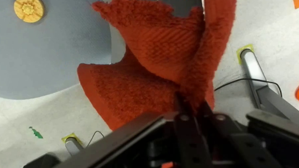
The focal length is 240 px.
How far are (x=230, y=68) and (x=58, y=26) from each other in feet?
2.882

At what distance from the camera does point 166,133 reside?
0.123m

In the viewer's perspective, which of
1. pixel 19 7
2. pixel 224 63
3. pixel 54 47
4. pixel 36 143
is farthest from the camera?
pixel 36 143

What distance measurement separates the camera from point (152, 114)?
0.129 m

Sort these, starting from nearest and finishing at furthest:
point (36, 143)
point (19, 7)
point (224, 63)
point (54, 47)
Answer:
point (19, 7) < point (54, 47) < point (224, 63) < point (36, 143)

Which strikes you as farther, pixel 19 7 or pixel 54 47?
pixel 54 47

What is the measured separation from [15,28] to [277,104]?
3.544 ft

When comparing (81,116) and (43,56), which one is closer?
(43,56)

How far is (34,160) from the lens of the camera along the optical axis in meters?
1.405

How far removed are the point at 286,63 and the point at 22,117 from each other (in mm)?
1421

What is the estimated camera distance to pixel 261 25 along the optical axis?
3.822 feet

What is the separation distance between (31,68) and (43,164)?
0.817 m

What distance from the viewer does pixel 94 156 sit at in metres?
0.094

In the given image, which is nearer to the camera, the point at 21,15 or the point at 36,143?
the point at 21,15

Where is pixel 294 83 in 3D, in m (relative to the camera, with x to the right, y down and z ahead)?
(0.781, -0.002, 1.312)

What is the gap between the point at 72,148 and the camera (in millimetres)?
1382

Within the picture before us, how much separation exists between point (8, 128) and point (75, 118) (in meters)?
0.364

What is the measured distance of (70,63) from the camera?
0.727 meters

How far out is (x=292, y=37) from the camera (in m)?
1.201

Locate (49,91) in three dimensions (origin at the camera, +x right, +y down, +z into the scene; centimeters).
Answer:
(-31.2, 2.5, 75.2)

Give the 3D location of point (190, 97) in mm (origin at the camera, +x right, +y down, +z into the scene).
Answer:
(26, 9, 154)

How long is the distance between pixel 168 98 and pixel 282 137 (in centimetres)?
7.5

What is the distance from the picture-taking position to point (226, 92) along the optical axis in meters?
1.284
